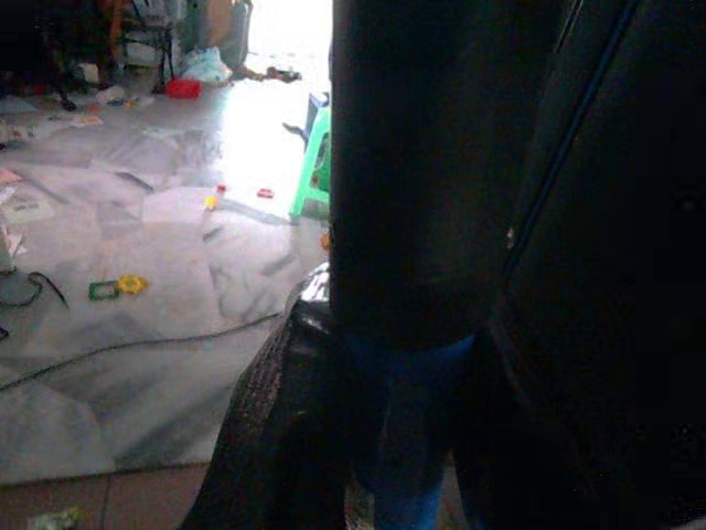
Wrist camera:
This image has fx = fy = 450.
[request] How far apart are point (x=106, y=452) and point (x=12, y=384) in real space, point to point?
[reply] 10.5 in.
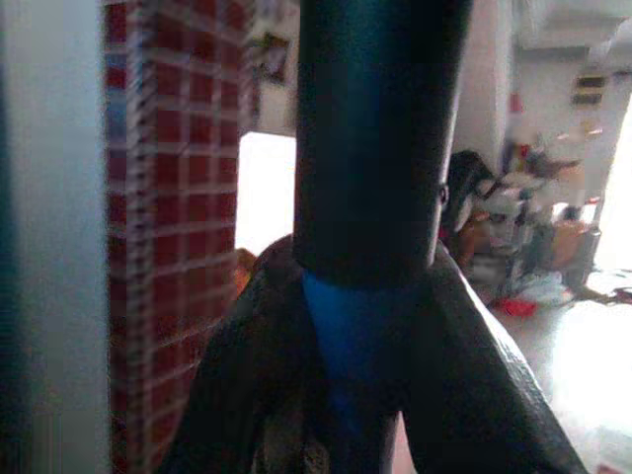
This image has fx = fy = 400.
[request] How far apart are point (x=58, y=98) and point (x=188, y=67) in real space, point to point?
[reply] 7.9 in.
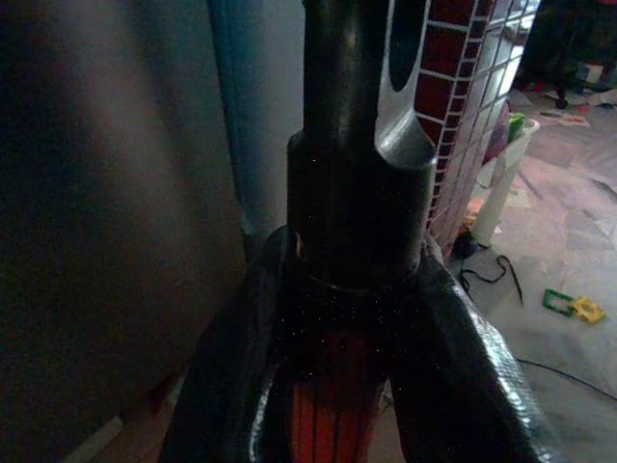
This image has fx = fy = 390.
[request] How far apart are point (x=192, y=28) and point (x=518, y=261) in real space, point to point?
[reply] 41.1 in.
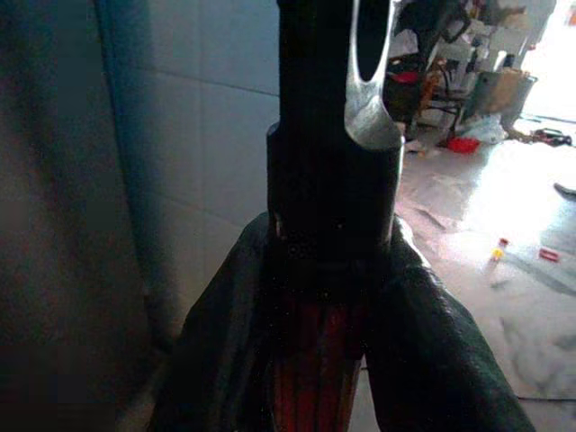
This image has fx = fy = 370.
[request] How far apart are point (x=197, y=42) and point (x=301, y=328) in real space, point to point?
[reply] 22.6 in.
